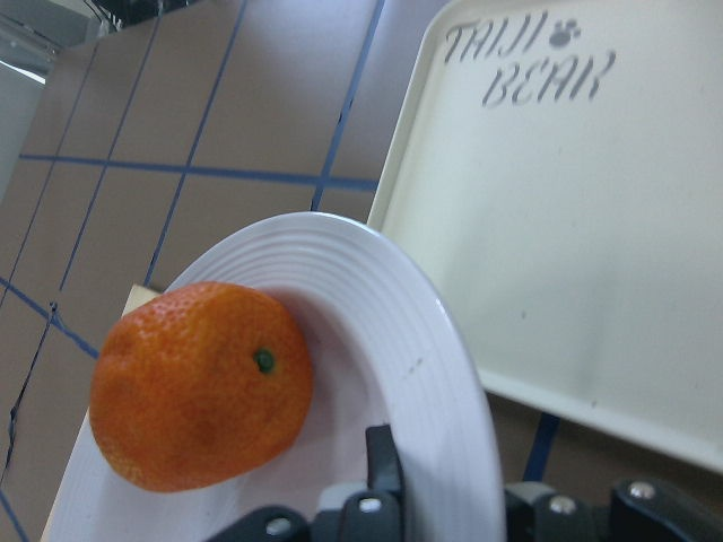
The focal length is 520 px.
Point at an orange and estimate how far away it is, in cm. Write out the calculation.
Location: (201, 383)
Endpoints: (90, 423), (306, 346)
Size in the image = sqrt((306 - 90)^2 + (423 - 346)^2) = 229 px
Physical size: about 7.5 cm
Distance from the camera = focal length * physical size / size in the image = 520 * 7.5 / 229 = 17.0 cm
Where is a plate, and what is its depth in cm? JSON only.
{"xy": [392, 361], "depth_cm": 14.1}
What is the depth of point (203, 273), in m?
0.22
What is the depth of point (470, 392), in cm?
12.2
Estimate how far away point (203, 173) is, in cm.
59.1
